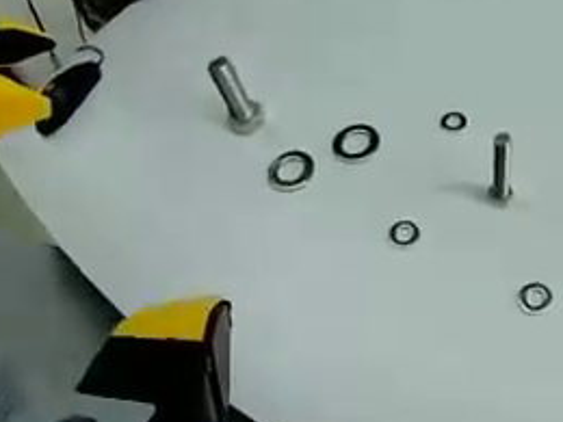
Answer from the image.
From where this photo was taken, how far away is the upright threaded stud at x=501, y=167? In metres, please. Seen from the camera, the upright threaded stud at x=501, y=167 lies at a depth of 0.241 metres.
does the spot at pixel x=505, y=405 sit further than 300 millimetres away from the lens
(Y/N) N
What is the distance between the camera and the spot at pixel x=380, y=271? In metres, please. In this image, the depth of the spot at pixel x=380, y=271 is roughly 0.277 metres.
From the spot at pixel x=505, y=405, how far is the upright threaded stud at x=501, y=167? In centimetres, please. Measured point to point, the spot at pixel x=505, y=405 and the upright threaded stud at x=501, y=167 are 13.7 centimetres apart.
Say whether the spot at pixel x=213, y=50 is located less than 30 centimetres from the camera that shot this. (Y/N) N
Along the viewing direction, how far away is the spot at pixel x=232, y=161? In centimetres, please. The spot at pixel x=232, y=161 appears at a camera distance of 37.4 centimetres.
